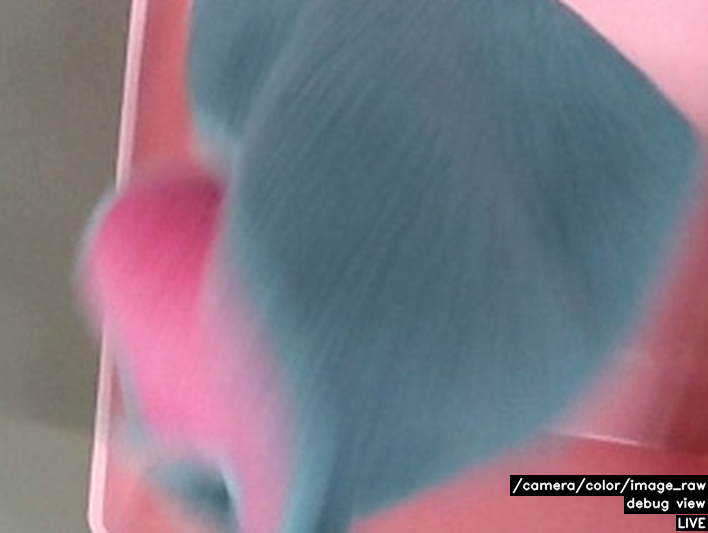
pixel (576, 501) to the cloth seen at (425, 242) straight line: 0.265 m
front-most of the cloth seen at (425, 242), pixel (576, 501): the cloth seen at (425, 242)
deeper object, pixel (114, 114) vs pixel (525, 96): pixel (114, 114)
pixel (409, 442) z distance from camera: 0.145 m
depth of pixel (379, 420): 0.144 m
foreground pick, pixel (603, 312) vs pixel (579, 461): pixel (603, 312)
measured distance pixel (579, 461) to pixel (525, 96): 0.276 m
